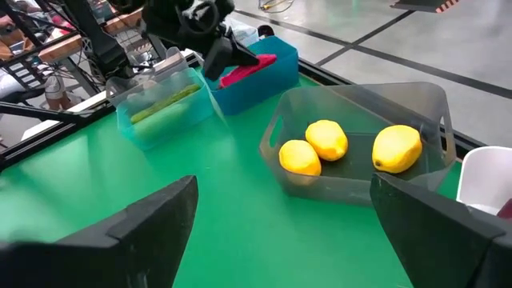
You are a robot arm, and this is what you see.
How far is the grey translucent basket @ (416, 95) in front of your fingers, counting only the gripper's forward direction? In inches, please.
I'd say 8.9in.
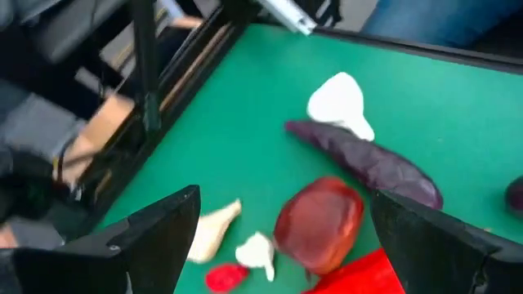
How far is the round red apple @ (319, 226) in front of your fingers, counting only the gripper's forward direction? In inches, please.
I'd say 2.7in.
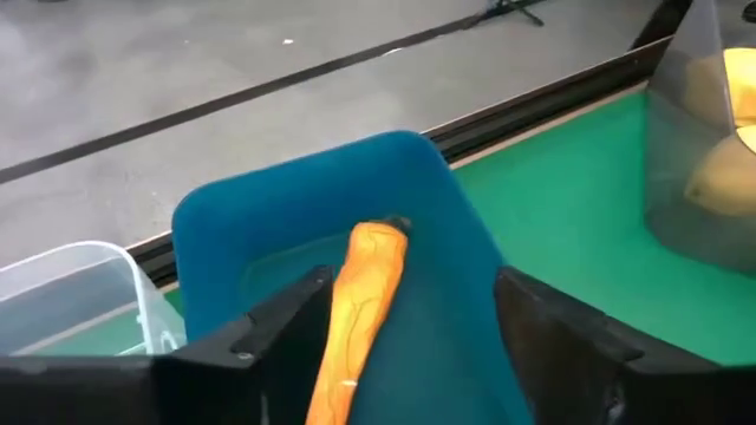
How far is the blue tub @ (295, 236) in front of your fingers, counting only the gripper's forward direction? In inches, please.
I'd say 4.9in.
